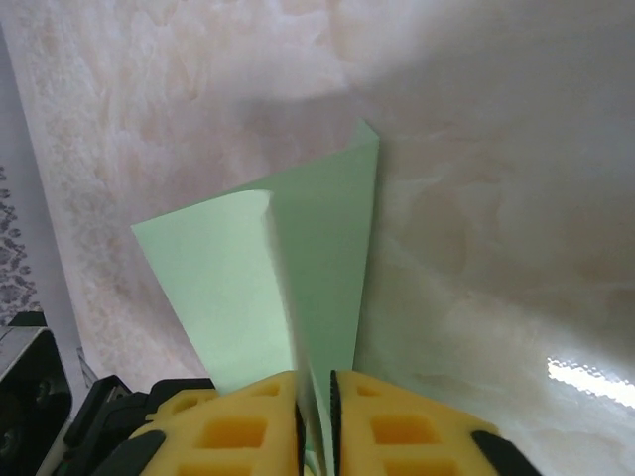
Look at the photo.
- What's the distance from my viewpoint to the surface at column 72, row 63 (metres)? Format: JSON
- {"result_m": 0.328}
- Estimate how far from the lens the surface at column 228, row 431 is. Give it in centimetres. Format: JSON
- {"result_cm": 7.2}
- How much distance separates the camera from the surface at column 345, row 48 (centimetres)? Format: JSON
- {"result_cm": 12.4}
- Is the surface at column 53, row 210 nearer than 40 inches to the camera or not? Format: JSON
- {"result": true}
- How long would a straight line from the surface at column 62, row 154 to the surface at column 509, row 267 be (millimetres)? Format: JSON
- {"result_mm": 477}
